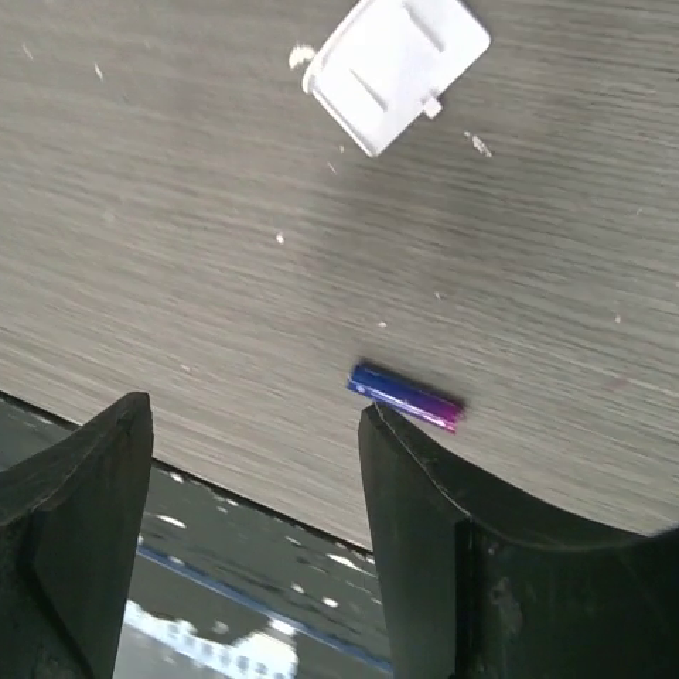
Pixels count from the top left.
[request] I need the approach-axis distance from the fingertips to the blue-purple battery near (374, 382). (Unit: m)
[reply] 0.052
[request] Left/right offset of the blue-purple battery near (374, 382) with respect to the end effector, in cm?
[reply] right: 4.3
